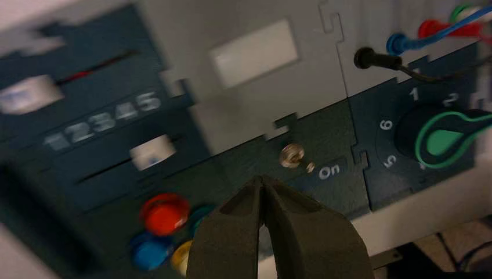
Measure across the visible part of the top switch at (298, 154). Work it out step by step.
Physical size ≈ 1.7 cm
Edges: (295, 167), (301, 145)
Size in pixels = √((301 − 295)² + (167 − 145)²) = 23 px
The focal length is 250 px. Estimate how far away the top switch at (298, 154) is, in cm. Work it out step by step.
Depth = focal length × physical size ÷ size in pixels = 250 × 1.7 ÷ 23 = 18.5 cm
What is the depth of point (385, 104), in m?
0.18
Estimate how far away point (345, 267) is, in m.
0.07
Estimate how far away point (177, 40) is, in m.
0.14
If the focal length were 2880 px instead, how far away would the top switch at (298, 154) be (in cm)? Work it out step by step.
Depth = focal length × physical size ÷ size in pixels = 2880 × 1.7 ÷ 23 = 212.9 cm
